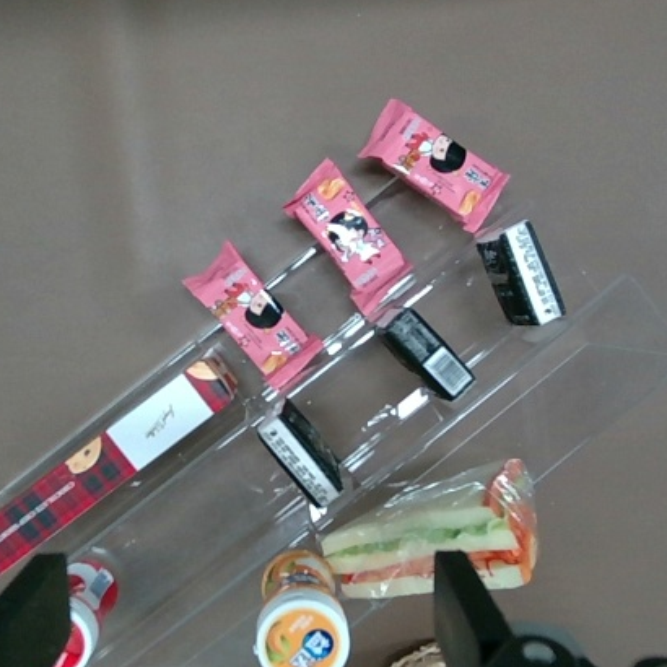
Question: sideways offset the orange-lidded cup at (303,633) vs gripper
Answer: 1.3 centimeters right

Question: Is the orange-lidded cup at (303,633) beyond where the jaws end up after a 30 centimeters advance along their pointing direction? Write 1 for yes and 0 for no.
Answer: 0

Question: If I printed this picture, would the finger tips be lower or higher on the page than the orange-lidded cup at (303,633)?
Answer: higher

